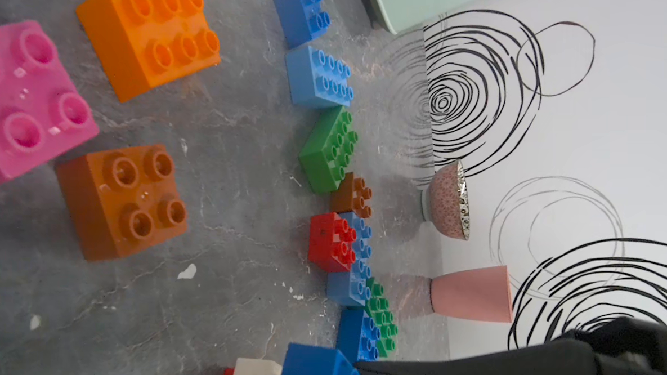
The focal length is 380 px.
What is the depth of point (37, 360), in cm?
11.4
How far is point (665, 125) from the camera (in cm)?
58.3
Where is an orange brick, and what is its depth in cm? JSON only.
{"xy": [144, 22], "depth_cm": 13.6}
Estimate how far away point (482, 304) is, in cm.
54.3
